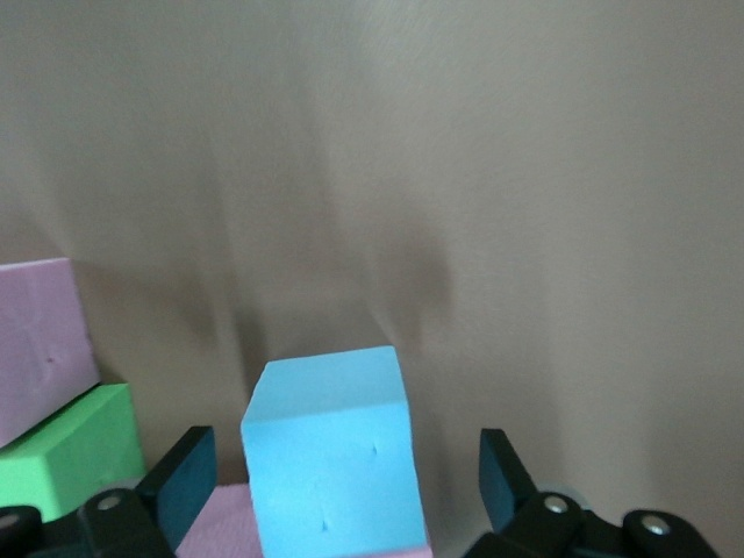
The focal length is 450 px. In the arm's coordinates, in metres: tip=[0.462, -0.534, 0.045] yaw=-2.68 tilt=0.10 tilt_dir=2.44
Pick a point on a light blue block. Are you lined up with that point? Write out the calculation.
Light blue block: at (330, 459)
Spot straight below the gripper: (347, 454)
Gap right in the picture: about -0.005 m
Gap up in the picture: about 0.006 m
Picture right, in the arm's axes = (cos(yaw), sin(yaw)) = (cos(-2.68), sin(-2.68)) = (-0.895, -0.445)
Picture up, in the arm's axes = (-sin(yaw), cos(yaw)) = (0.445, -0.895)
Move = gap right * picture right + gap up * picture up = -0.005 * (-0.895, -0.445) + 0.006 * (0.445, -0.895) = (0.007, -0.003) m
Goal = tip + move = (0.462, -0.534) + (0.007, -0.003) = (0.469, -0.537) m
Length of the move = sqrt(0.007^2 + (-0.003)^2) = 0.008 m
Lined up (within 0.02 m)? 0.008 < 0.02, so yes
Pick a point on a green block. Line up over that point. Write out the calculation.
Green block: at (70, 448)
Spot straight below the gripper: (347, 454)
Gap right in the picture: about -0.104 m
Gap up in the picture: about 0.002 m
Picture right, in the arm's axes = (cos(yaw), sin(yaw)) = (cos(-2.68), sin(-2.68)) = (-0.895, -0.445)
Picture up, in the arm's axes = (-sin(yaw), cos(yaw)) = (0.445, -0.895)
Move = gap right * picture right + gap up * picture up = -0.104 * (-0.895, -0.445) + 0.002 * (0.445, -0.895) = (0.094, 0.044) m
Goal = tip + move = (0.462, -0.534) + (0.094, 0.044) = (0.556, -0.490) m
Length of the move = sqrt(0.094^2 + 0.044^2) = 0.104 m
Lined up before the move (within 0.02 m)? 0.104 >= 0.02, so no
